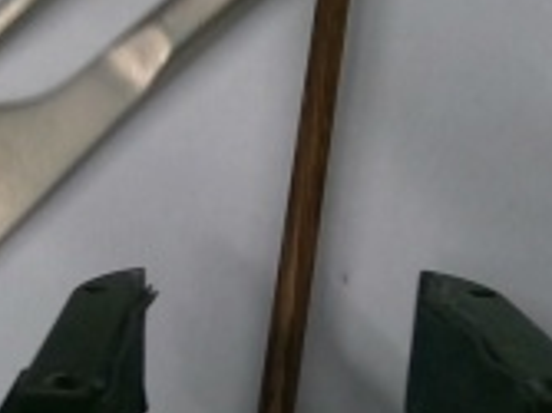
If you stretched a string from point (401, 8) straight to the chopstick seen at (299, 285), how long would it be, in centimeters?
about 5.3 centimetres

From the camera, how far is point (401, 8), in centimeters?
about 13.5 centimetres

Depth estimate for the chopstick seen at (299, 285), please. Use centimeters.
about 12.4 centimetres

Distance between point (44, 166) and point (497, 127) please
Use centimeters.
about 8.1 centimetres

What depth does the camera see point (276, 213) at, in centimeters?
about 12.8 centimetres

